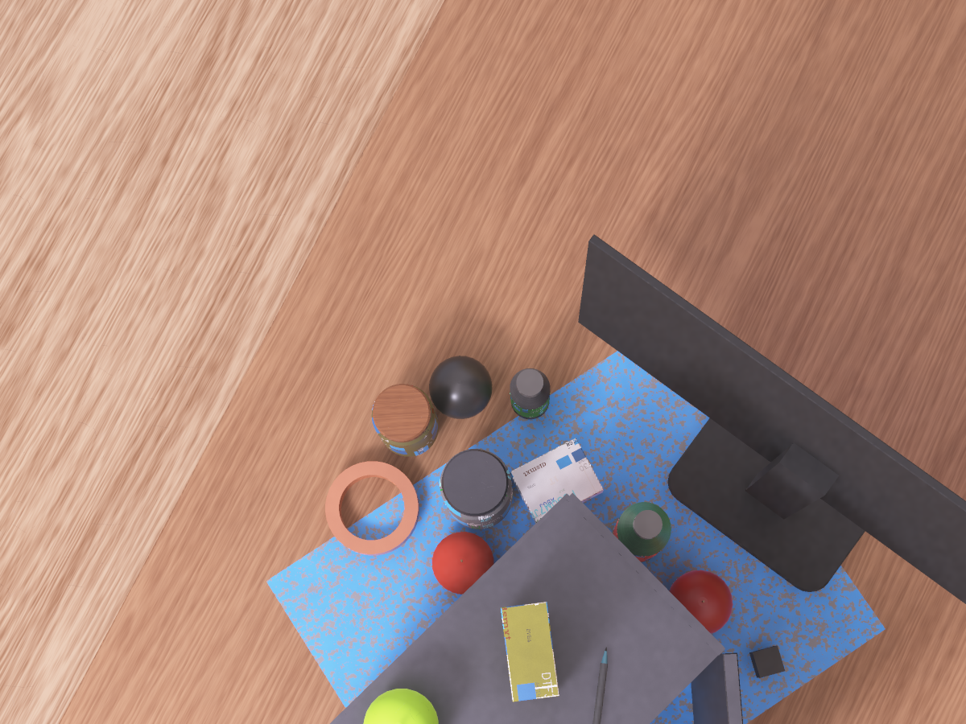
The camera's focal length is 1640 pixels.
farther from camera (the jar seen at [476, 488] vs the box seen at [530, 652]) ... the jar
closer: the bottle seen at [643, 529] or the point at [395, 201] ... the bottle seen at [643, 529]
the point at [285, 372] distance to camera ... 1.96 m
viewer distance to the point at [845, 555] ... 1.89 m
